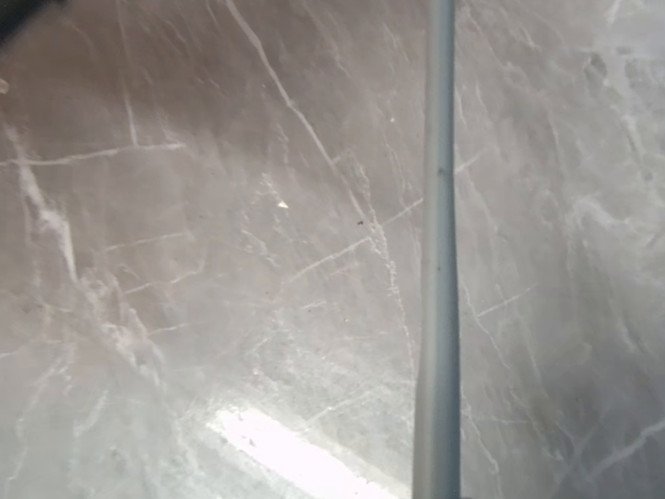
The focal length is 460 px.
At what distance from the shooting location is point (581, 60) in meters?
0.13

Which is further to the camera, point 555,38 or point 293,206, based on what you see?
point 293,206

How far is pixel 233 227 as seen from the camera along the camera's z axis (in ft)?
0.58

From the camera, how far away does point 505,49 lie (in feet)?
0.47

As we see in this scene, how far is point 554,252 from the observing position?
0.13 meters

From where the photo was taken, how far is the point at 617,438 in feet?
0.39

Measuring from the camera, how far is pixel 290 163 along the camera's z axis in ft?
0.56

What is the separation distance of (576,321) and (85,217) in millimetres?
182

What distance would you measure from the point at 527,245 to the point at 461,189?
27 millimetres

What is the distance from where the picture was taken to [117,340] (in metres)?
0.19

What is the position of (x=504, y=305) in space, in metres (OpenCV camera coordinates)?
(0.054, 0.016, 0.136)

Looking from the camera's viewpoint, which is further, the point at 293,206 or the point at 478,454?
the point at 293,206

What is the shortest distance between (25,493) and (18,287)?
0.234ft

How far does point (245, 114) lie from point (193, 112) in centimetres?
2.2

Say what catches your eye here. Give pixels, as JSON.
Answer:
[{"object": "grey toothbrush", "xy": [439, 215]}]

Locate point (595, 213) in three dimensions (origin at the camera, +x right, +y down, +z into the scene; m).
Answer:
(0.080, -0.011, 0.128)

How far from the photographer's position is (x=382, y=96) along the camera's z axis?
0.16 metres

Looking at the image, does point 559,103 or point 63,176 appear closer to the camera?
point 559,103
